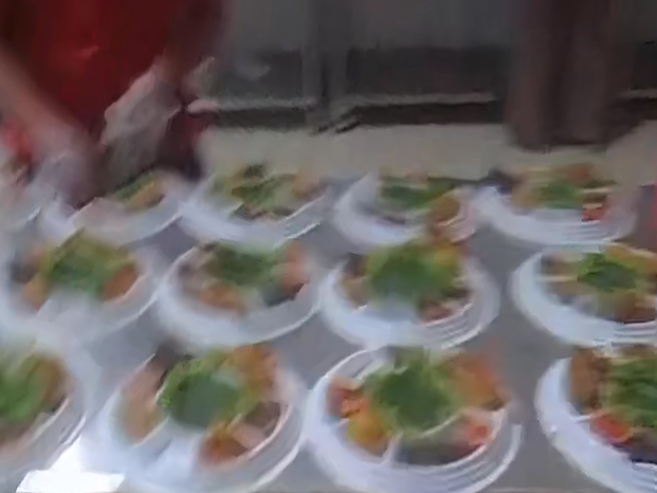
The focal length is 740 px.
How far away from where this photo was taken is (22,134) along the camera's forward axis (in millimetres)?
1305

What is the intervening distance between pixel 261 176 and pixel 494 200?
1.381 feet

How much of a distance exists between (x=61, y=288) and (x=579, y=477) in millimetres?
663

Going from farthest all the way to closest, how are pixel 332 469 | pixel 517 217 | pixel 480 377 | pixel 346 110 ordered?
pixel 346 110 > pixel 517 217 > pixel 480 377 > pixel 332 469

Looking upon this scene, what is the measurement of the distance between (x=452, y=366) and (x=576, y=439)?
175 mm

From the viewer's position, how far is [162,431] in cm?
79.3

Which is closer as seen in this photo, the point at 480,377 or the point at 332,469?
the point at 332,469

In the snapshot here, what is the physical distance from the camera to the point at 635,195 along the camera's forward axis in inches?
46.49

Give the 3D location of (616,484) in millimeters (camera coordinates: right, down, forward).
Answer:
(292, 241, 754)

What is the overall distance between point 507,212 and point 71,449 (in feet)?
2.410

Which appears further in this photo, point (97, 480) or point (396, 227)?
point (396, 227)

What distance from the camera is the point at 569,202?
50.67 inches

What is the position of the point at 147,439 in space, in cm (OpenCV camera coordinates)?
(-19.6, 20.9, 79.5)

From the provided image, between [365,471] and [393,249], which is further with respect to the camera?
[393,249]

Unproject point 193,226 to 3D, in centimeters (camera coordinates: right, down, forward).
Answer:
(-22.2, -3.2, 120.6)

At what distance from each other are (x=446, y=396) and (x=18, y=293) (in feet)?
1.869

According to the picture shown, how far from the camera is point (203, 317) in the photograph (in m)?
0.982

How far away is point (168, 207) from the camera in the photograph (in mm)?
1195

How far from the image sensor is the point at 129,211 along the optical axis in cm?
119.2

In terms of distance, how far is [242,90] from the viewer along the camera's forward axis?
278.1 centimetres

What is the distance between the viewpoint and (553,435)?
0.813 m

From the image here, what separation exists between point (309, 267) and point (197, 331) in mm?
177

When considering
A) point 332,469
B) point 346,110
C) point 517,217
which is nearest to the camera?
point 332,469
